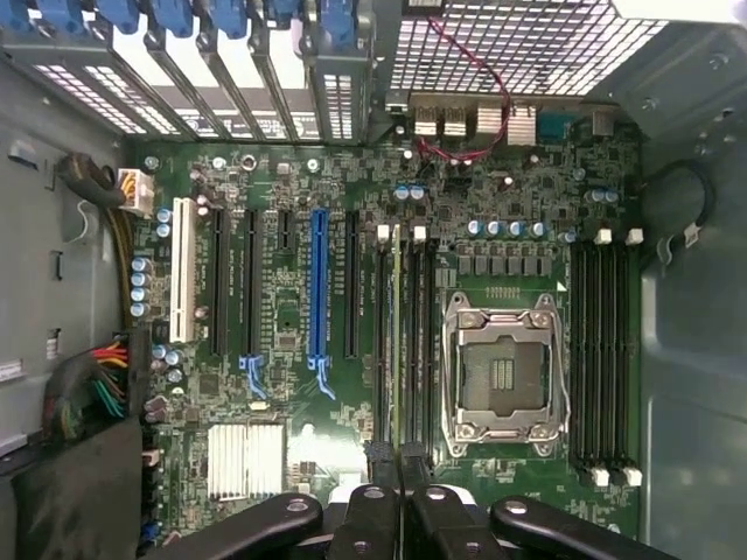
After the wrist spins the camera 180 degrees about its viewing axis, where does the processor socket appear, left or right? left
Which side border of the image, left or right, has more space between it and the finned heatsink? right
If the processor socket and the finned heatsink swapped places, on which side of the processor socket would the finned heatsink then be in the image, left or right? right
